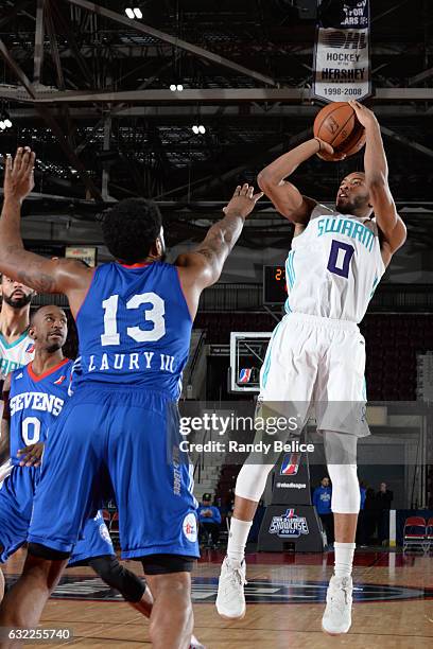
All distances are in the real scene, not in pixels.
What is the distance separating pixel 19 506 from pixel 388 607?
4.39m

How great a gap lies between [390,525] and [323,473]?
2672 mm

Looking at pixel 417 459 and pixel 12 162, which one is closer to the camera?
pixel 12 162

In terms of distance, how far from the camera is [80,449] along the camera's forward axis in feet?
11.7

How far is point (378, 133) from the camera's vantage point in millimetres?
4738

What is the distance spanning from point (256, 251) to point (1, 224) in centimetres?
2422

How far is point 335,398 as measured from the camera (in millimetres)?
4770

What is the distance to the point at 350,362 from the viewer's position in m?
4.83

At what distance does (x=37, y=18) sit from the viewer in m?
13.6

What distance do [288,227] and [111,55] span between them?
994 centimetres

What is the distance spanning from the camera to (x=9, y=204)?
155 inches

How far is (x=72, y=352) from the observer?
26188 mm

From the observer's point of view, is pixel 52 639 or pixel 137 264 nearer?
pixel 137 264

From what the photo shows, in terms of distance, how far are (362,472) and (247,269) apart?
7411 mm

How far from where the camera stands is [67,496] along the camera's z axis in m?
3.60

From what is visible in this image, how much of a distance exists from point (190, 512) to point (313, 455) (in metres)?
15.2

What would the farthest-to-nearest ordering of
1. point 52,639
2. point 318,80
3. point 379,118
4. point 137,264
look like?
point 379,118, point 318,80, point 52,639, point 137,264

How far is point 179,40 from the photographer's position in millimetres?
13977

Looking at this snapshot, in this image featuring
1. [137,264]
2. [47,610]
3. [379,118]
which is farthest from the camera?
[379,118]

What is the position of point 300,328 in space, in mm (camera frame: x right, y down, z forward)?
(463, 20, 4973)

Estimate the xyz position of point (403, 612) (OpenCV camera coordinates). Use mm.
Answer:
(1587, 2441, 7676)

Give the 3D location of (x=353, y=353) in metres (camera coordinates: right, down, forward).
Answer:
(0.74, 0.16, 4.87)

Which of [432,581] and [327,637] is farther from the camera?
[432,581]
